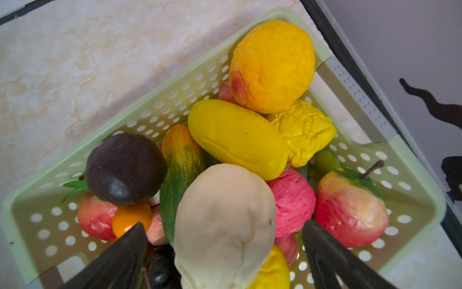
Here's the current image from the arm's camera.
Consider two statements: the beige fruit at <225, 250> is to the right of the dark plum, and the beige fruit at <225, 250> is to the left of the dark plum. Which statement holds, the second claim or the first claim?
the first claim
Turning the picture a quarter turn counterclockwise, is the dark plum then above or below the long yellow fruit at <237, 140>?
below
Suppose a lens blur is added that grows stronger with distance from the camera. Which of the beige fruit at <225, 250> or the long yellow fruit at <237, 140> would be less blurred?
the beige fruit
